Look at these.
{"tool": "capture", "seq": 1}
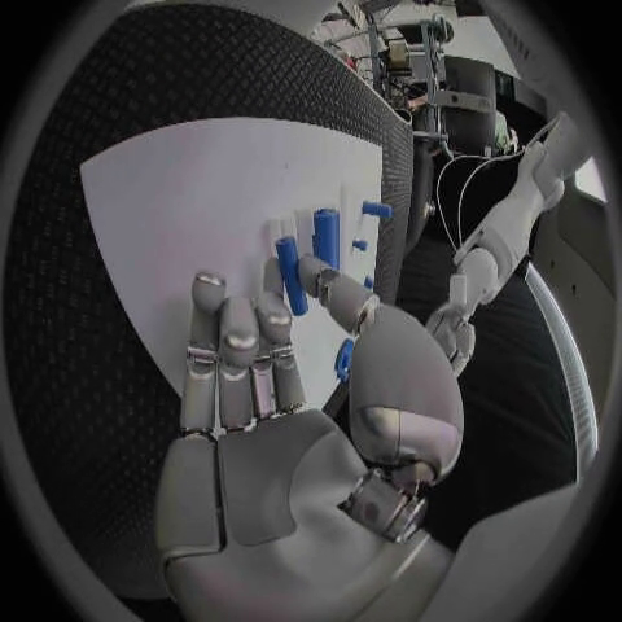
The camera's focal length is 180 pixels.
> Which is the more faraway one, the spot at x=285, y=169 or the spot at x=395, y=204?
the spot at x=395, y=204
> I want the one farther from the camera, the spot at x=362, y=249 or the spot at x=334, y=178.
the spot at x=362, y=249
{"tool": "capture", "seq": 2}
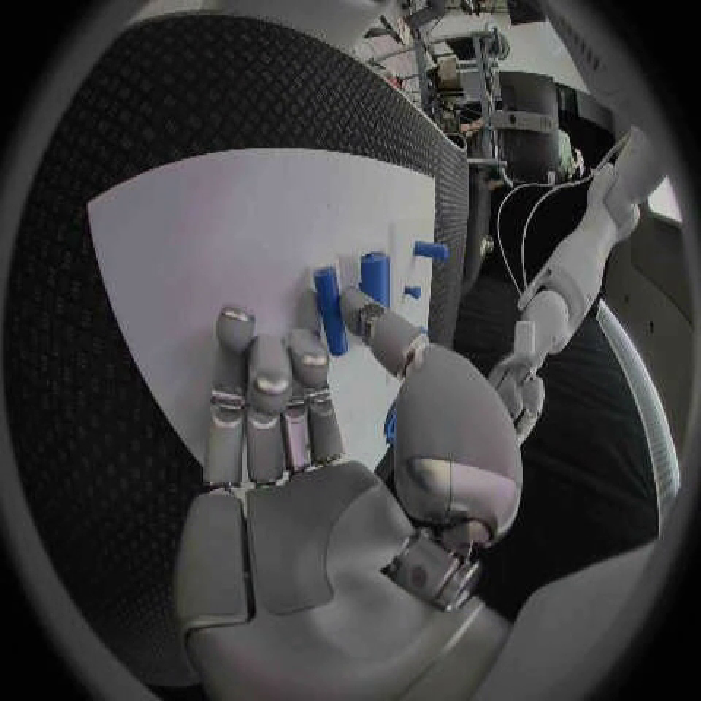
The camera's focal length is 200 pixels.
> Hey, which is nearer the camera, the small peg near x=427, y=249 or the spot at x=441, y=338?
the small peg near x=427, y=249
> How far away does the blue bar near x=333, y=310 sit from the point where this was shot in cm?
13.9 centimeters
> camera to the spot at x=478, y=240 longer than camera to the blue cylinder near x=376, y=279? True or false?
true
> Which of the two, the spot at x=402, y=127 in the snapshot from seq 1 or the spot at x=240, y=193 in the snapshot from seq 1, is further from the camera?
the spot at x=402, y=127 in the snapshot from seq 1
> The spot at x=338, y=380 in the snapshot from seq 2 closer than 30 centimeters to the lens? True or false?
true
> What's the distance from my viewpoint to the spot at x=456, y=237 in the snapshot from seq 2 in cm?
44.0 centimeters
